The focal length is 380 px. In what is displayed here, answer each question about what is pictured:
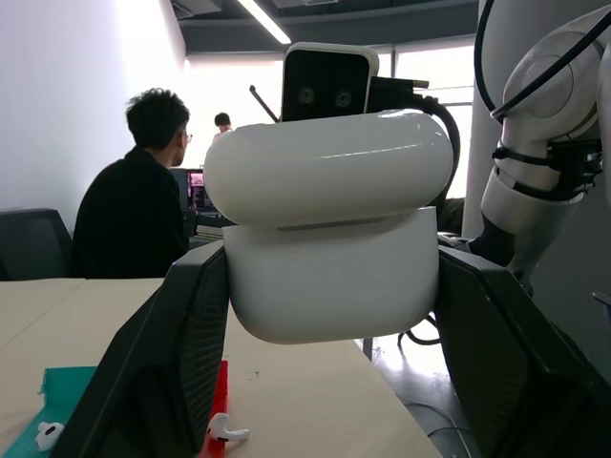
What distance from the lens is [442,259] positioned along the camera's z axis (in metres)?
0.089

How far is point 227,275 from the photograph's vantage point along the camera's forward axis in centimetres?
9.0

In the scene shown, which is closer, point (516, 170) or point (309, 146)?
point (309, 146)

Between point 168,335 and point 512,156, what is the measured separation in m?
0.308

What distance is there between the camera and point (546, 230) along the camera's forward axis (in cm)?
30.7

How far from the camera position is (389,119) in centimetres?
7.7

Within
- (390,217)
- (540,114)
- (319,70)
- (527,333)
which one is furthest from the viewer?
(540,114)

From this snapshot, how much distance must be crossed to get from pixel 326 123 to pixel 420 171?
0.070 ft

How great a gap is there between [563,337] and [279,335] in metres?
0.055

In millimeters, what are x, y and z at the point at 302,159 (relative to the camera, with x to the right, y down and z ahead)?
(-1, -14, 74)

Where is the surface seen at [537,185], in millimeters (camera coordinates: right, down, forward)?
(178, -35, 287)

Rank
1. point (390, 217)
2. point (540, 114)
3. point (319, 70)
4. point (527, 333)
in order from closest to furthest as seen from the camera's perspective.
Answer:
point (527, 333) → point (390, 217) → point (319, 70) → point (540, 114)

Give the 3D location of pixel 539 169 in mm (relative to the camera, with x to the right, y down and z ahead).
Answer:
(177, -47, 283)

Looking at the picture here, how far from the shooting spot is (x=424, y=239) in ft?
0.280

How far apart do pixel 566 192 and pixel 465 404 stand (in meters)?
0.272

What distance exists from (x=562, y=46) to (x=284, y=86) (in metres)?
0.202

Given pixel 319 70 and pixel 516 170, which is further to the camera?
pixel 516 170

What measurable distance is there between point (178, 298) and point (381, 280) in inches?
1.71

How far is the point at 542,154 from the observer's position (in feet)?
0.916

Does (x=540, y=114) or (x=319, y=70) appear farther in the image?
(x=540, y=114)

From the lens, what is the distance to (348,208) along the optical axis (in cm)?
7.7

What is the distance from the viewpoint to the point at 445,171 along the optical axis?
78 millimetres

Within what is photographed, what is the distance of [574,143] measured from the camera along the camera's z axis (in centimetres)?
26.6
